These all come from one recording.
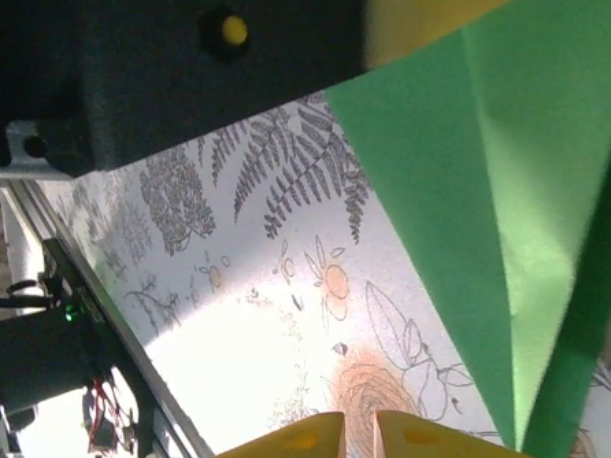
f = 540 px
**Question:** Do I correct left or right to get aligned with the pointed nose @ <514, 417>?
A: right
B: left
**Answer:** A: right

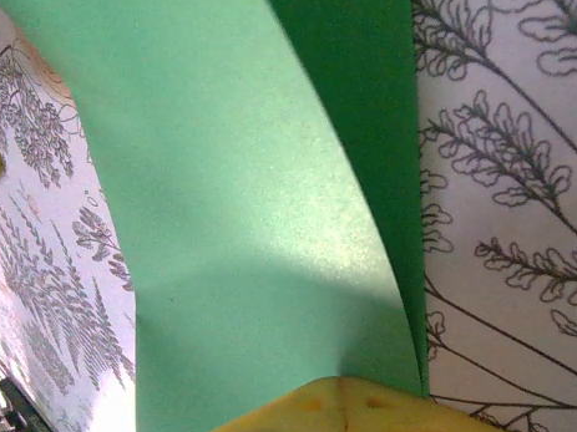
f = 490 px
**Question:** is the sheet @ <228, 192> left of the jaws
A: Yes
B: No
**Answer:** A: Yes

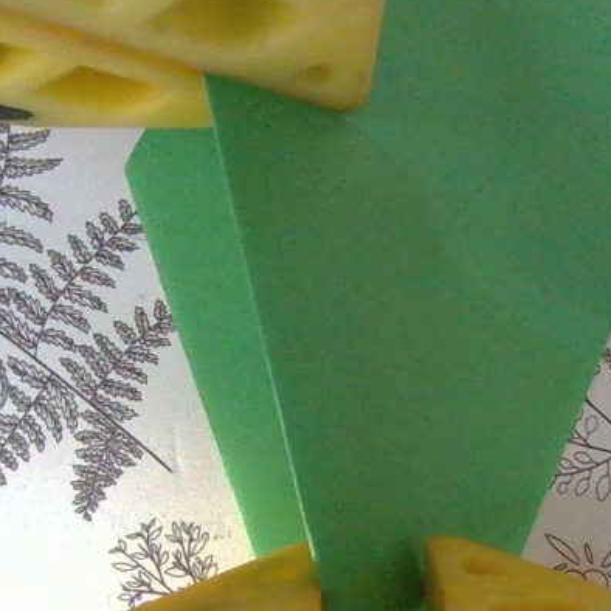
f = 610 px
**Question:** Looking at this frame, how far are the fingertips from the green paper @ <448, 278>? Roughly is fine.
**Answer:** 2 in.

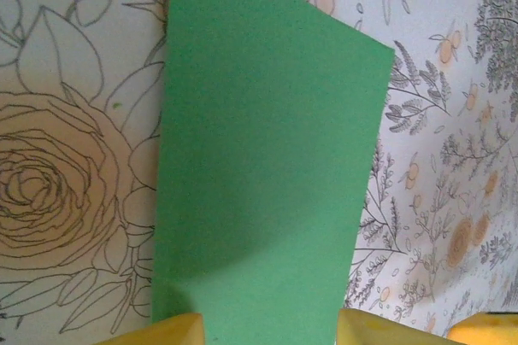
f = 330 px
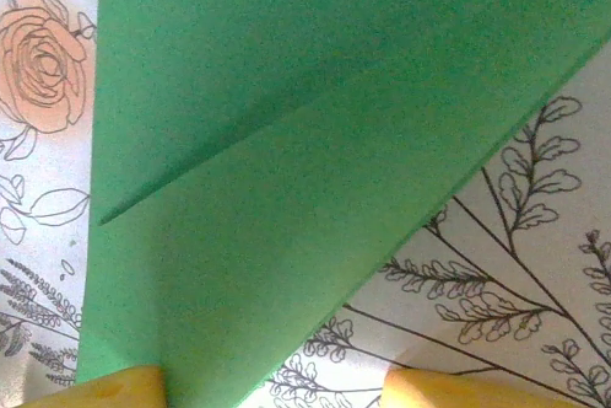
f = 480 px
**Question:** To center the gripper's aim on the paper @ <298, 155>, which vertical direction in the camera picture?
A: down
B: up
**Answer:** B: up

